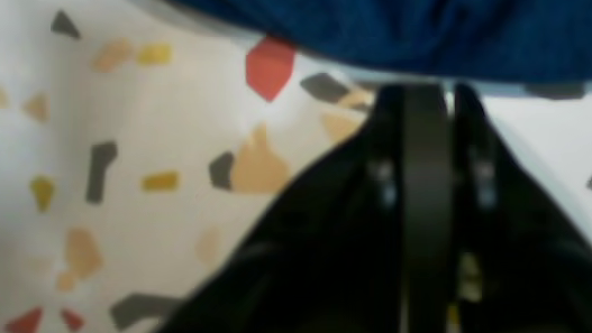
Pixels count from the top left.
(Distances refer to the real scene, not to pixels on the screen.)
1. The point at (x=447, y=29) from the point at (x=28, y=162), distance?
Around 10.6 cm.
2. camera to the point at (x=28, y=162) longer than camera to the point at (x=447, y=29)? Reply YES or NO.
YES.
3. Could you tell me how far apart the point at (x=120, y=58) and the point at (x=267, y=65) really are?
Around 3.9 cm.
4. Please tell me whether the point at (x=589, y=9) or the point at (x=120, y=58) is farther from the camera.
The point at (x=120, y=58).
